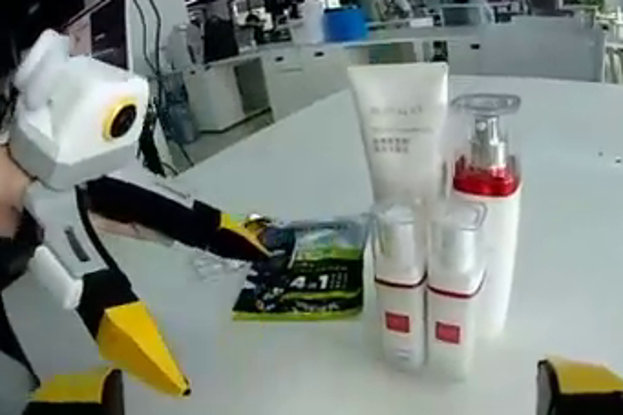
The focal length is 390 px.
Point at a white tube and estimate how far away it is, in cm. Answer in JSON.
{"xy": [399, 99], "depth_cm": 21.1}
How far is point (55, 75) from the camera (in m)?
0.15
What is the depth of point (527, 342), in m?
0.23
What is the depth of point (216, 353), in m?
0.28
